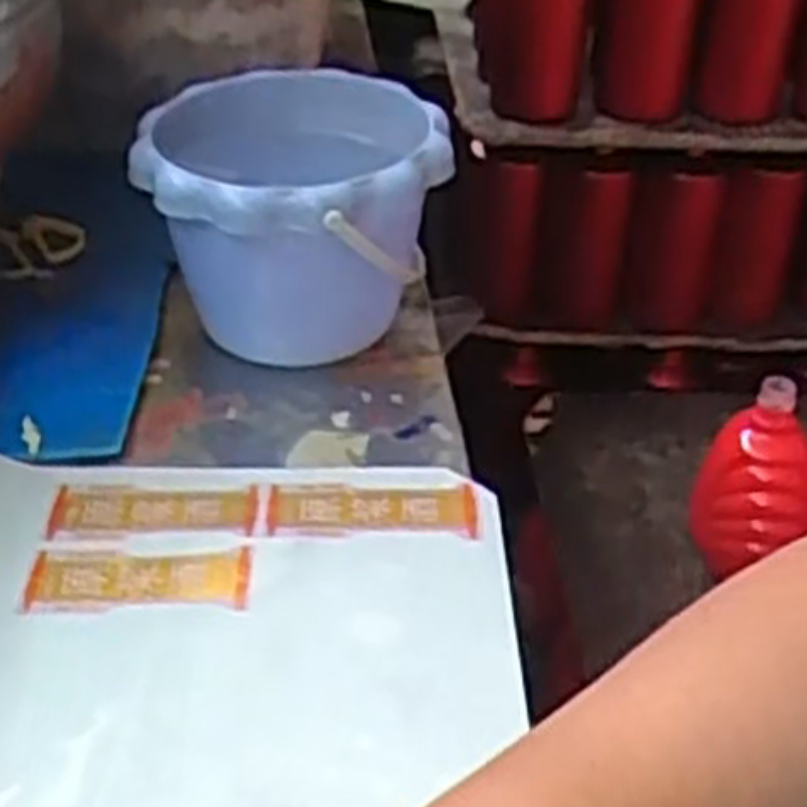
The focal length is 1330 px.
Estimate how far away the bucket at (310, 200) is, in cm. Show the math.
Endpoints: (126, 174), (454, 174)
True span: about 16.5 cm
Span in the image = 454 - 126 = 328 px
Depth = focal length * true span / span in the image = 1330 * 16.5 / 328 = 66.9 cm
